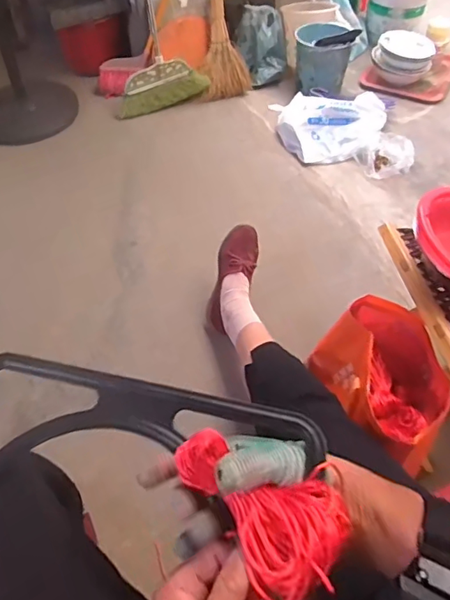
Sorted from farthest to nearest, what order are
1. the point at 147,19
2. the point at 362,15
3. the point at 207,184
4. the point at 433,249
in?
1. the point at 362,15
2. the point at 147,19
3. the point at 207,184
4. the point at 433,249

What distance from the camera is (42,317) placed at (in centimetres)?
123.6

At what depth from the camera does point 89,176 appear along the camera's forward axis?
1498mm

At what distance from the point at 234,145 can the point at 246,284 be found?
61.1 cm

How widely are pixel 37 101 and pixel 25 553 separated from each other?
1615 millimetres

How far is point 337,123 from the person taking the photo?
1.566 m

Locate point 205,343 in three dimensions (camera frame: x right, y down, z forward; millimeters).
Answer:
(-46, 88, 1200)

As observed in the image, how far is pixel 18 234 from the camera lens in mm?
1367

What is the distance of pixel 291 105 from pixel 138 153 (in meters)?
0.563

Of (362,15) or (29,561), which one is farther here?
(362,15)

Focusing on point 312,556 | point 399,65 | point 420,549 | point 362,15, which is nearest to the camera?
point 312,556

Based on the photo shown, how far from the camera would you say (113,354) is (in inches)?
45.71

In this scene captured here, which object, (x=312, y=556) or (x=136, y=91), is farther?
(x=136, y=91)

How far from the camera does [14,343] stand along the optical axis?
1.193 metres

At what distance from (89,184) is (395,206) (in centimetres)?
91.5

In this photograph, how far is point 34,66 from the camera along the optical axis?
5.323ft

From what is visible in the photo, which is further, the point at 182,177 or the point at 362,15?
the point at 362,15

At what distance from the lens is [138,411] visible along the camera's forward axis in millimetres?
479

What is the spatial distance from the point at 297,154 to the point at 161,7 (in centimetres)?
76.1

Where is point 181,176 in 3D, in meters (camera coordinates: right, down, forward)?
(-0.130, -0.374, 1.453)

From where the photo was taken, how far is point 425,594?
404mm

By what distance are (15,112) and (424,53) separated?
1.531m

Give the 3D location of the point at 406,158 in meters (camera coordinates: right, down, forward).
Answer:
(0.560, -0.442, 1.522)
